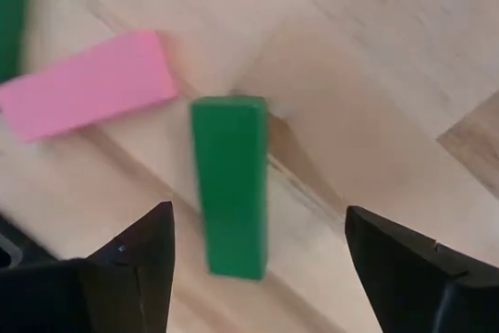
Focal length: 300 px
the pink block located at (85,83)_width = 25 millimeters.
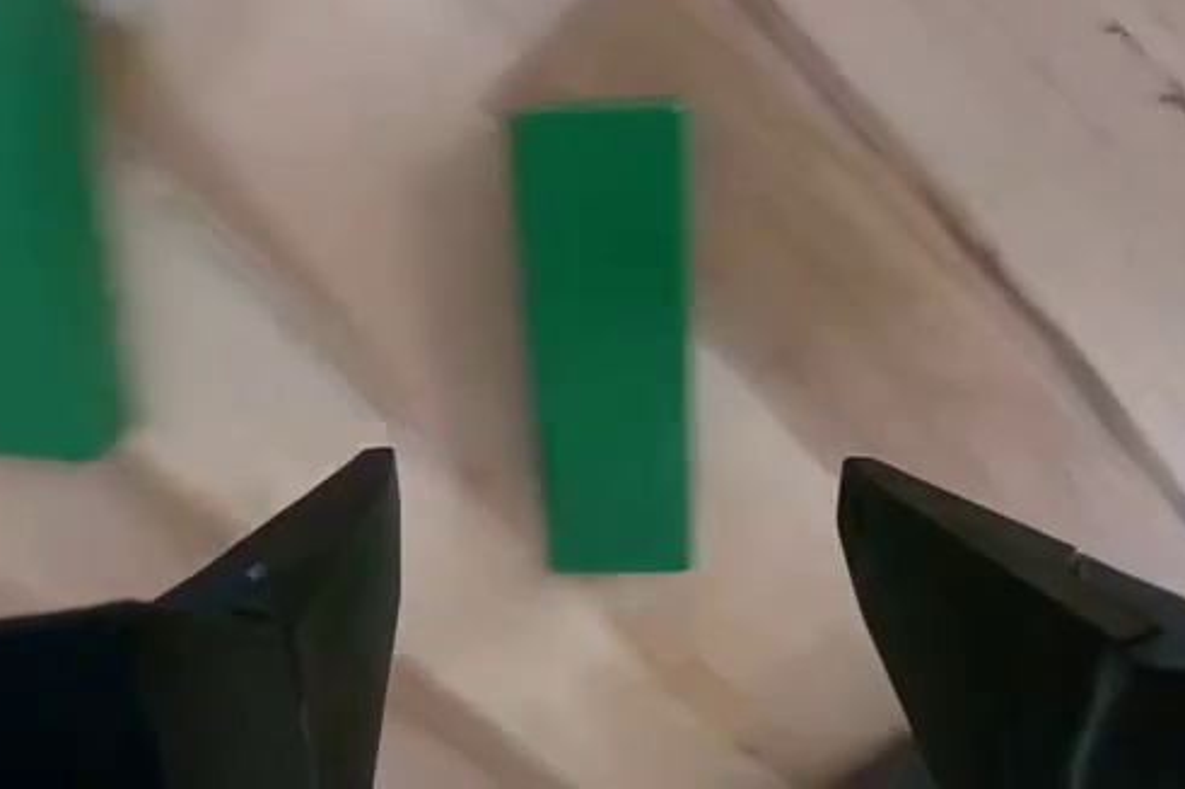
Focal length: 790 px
the green block located at (604,329)_width = 27 millimeters.
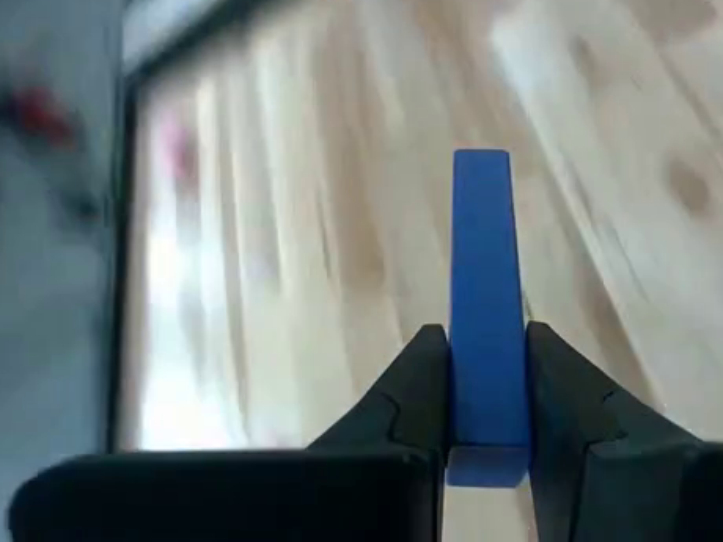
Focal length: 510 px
the purple block located at (484,245)_width = 14 millimeters.
